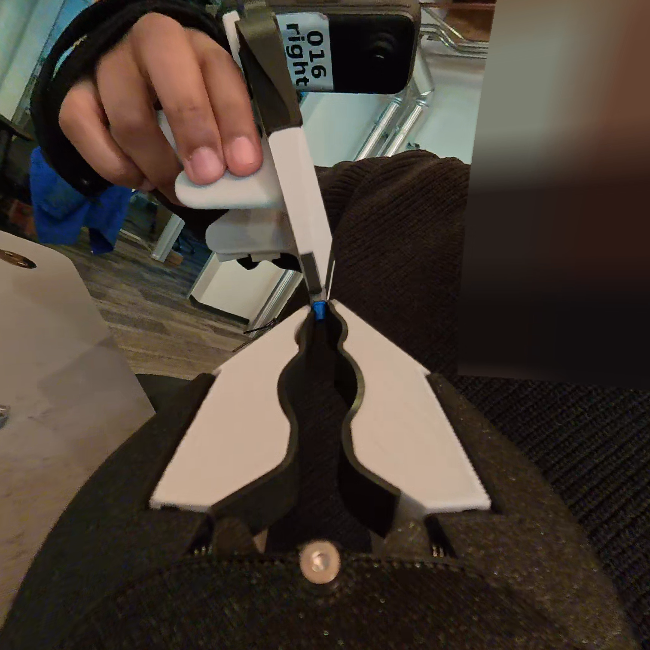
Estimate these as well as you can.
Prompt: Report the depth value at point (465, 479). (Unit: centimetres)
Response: 6.7 centimetres.

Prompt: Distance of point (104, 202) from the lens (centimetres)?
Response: 174.6 centimetres.

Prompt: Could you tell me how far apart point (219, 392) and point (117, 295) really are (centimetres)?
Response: 260.6 centimetres.

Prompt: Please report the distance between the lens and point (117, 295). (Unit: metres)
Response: 2.313 metres.

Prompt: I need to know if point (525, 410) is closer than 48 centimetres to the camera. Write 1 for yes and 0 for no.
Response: 1

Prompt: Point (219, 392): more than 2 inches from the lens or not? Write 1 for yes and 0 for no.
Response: 1

